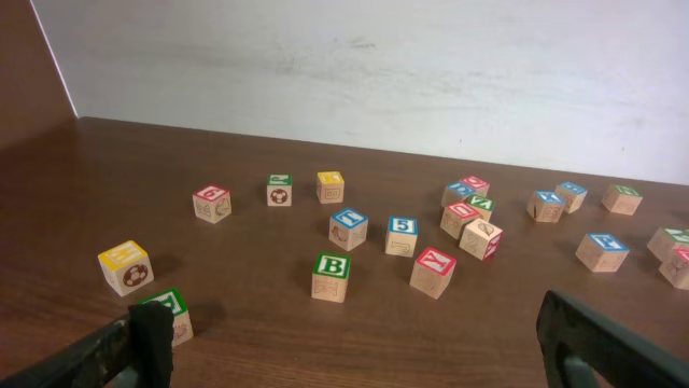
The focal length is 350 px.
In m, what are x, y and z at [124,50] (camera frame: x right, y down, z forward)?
(-0.375, -0.246, 0.589)

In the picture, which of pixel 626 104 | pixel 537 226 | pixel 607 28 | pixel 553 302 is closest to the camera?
pixel 553 302

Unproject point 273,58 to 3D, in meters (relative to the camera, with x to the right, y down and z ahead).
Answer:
(-0.115, -0.221, 0.569)

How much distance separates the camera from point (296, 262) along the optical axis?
0.360 metres

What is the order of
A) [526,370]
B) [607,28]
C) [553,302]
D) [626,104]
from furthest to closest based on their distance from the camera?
1. [626,104]
2. [607,28]
3. [526,370]
4. [553,302]

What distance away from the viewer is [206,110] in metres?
0.628

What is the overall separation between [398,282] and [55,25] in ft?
2.276

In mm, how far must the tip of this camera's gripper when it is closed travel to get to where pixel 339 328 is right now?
215

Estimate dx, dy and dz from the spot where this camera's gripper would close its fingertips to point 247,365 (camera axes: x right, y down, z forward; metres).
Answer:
(-0.072, 0.094, 0.165)

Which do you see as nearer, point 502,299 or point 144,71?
point 502,299

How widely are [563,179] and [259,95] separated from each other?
53.5cm

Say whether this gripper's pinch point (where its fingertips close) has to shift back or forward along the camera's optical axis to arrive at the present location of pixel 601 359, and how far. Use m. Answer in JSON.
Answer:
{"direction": "back", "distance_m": 0.027}

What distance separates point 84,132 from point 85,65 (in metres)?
0.120

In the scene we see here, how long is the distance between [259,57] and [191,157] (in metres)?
0.197

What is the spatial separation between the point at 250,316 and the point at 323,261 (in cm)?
7.8

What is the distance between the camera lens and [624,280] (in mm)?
375

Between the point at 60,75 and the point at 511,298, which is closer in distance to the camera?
the point at 511,298

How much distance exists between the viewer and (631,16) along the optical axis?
48.5cm

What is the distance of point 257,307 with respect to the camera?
307 mm

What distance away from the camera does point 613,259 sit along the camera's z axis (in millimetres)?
373

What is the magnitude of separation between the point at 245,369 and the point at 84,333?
133mm

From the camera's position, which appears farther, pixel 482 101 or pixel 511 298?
pixel 482 101

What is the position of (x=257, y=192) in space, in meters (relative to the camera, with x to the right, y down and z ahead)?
(-0.117, -0.003, 0.471)

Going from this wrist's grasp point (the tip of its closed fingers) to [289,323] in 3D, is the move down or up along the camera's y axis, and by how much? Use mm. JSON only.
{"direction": "down", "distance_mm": 75}

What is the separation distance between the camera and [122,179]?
475mm

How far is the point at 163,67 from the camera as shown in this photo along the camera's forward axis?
59.6 centimetres

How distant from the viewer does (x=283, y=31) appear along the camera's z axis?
0.547 m
